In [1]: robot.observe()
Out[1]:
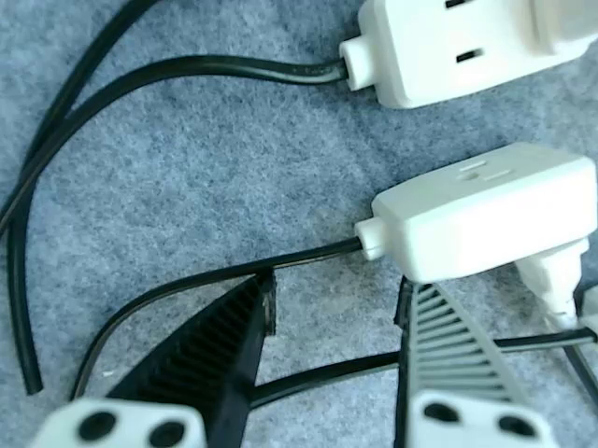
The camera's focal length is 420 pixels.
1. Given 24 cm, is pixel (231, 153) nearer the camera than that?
yes
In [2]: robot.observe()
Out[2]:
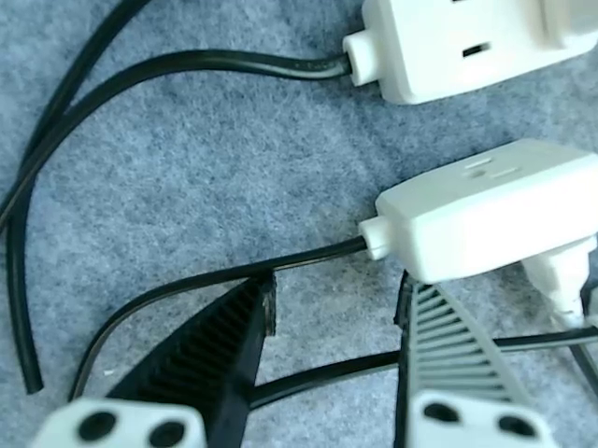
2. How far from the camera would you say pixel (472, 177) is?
10.6 cm
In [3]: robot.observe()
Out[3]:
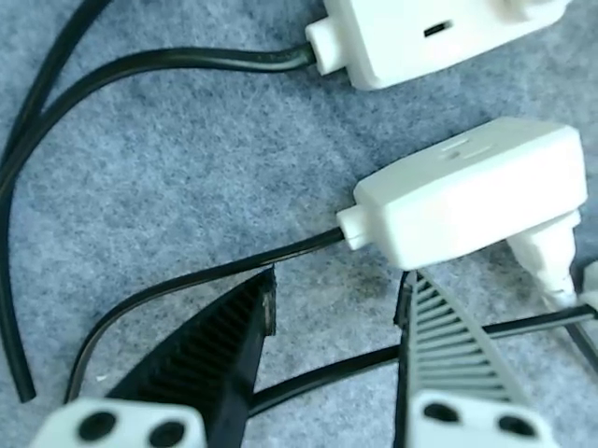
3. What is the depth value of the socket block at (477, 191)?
9.5 cm
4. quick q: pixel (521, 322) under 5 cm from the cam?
no
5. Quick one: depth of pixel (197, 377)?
8.8 cm
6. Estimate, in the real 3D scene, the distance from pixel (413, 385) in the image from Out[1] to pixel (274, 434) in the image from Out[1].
7.9 cm
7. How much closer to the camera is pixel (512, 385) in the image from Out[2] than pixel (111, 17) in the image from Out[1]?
2.4 cm
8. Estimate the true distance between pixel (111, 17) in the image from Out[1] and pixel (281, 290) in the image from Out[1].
8.7 cm
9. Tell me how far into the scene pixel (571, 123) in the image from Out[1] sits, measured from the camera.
12.4 cm
